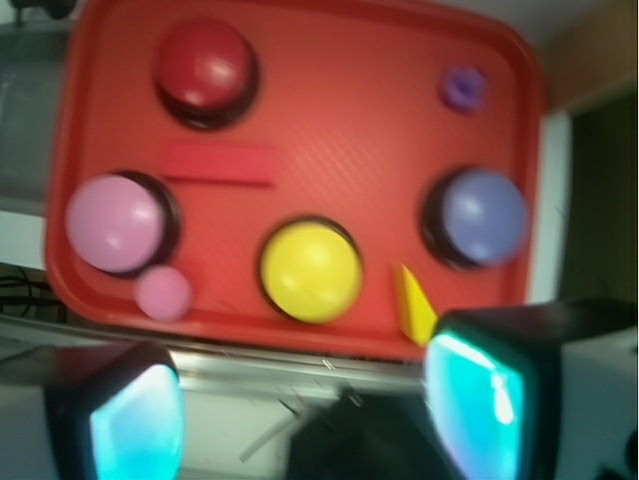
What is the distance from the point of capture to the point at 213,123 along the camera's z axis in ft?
0.87

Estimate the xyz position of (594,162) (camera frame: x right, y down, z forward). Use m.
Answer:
(0.284, -0.080, 0.295)

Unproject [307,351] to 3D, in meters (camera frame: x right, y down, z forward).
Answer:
(0.003, 0.088, 0.271)

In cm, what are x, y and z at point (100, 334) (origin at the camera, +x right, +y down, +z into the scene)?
(-16.1, 7.1, 25.3)

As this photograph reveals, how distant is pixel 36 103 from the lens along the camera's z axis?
10.35 inches

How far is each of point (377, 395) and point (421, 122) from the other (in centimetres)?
23.4

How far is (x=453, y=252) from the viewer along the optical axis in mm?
265

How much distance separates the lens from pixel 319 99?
0.912ft

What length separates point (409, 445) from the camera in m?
0.25

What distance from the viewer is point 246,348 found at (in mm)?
266

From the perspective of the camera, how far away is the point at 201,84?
240 millimetres

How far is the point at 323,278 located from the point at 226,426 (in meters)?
0.15

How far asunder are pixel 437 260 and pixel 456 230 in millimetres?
36

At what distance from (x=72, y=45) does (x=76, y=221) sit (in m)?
0.15

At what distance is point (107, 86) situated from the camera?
265 millimetres

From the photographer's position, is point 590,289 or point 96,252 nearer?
point 96,252

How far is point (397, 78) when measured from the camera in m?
0.28

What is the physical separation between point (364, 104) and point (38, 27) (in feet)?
0.99

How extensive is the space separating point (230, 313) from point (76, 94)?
0.717 ft
